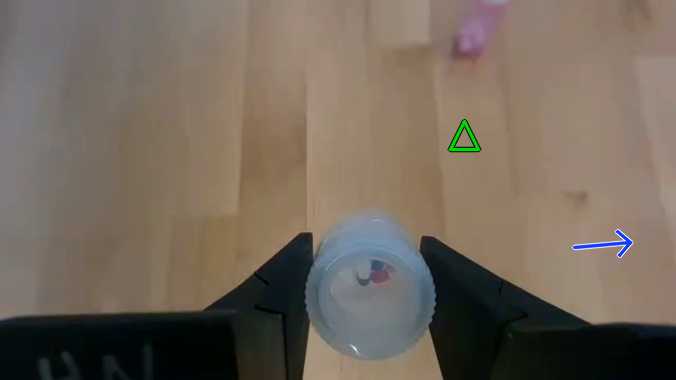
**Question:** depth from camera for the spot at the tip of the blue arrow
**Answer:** 22 cm

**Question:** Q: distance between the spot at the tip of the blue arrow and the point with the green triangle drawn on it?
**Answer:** 13 cm

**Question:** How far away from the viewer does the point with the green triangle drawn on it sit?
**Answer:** 24 cm

